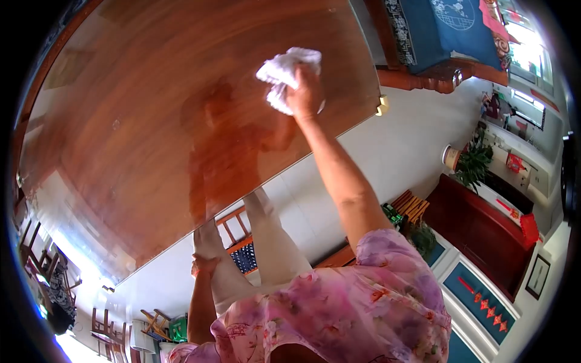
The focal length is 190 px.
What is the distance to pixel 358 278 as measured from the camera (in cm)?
19.9

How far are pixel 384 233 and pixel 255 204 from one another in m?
0.583

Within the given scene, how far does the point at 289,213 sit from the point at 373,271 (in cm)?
111.0

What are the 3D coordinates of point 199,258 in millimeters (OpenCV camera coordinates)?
(-318, 269, 531)

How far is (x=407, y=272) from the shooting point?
0.175 metres

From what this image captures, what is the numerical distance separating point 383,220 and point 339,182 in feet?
0.375

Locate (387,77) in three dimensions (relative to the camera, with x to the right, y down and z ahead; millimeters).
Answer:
(564, -617, 891)

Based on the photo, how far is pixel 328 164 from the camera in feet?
1.198

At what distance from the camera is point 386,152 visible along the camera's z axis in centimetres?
199.8

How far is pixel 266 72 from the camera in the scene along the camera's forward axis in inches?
14.20

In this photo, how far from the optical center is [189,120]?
395mm

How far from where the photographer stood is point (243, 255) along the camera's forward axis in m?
0.960

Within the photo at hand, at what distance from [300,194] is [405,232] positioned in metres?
1.375

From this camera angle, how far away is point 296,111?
0.397 m

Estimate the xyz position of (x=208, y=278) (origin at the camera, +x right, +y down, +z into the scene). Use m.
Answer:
(-0.264, 0.307, 0.473)

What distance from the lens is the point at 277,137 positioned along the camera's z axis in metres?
0.646
